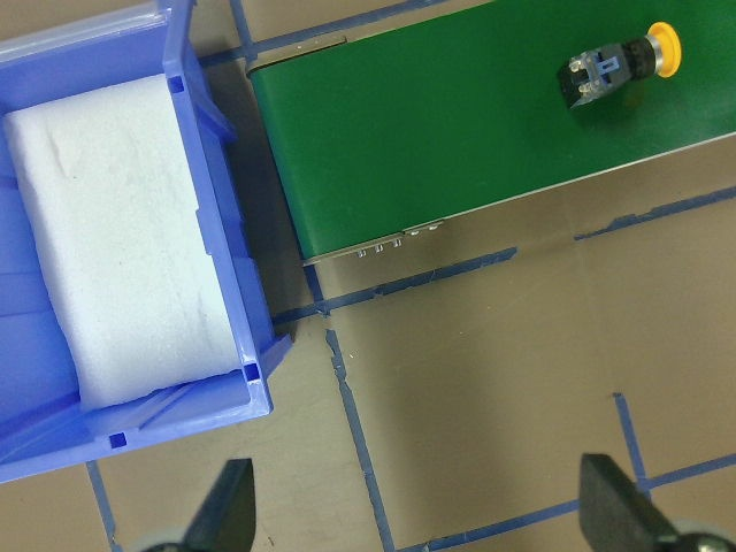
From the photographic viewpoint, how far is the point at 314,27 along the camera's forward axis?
1.567 ft

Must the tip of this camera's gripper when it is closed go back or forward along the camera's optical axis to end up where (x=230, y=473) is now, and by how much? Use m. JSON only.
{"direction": "back", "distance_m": 0.025}

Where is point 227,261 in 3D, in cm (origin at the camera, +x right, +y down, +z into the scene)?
(-9.5, -0.9, 34.7)

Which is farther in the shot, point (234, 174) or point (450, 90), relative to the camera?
point (234, 174)

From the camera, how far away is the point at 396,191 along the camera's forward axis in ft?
1.356

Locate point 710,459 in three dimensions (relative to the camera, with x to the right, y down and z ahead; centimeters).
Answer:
(31.3, 17.2, 49.3)

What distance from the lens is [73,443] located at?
0.359 metres

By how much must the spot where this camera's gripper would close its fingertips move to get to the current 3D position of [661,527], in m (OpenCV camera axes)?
(0.049, -0.006, -0.049)

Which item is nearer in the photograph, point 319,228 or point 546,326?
point 319,228

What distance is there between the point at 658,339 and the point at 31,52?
57.3 centimetres

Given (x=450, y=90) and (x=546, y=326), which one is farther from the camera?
(x=546, y=326)

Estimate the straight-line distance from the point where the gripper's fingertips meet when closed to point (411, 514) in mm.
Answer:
369

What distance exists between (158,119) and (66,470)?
32.9 cm

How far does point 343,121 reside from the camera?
0.412 meters

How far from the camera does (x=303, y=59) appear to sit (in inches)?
16.17

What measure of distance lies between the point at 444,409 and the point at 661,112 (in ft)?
1.005

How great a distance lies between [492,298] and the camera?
48.5cm

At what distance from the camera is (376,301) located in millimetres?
484

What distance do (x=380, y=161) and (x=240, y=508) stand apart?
31.9cm

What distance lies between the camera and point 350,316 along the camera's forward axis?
0.484m

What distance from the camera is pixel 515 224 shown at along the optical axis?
19.05 inches

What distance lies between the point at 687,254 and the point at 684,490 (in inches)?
8.64

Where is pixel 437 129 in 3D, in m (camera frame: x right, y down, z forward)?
(0.050, -0.113, 0.413)

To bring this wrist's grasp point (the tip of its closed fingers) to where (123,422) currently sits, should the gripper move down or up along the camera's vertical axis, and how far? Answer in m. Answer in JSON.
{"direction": "down", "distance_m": 0.046}

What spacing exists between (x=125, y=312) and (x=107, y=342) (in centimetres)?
3.0
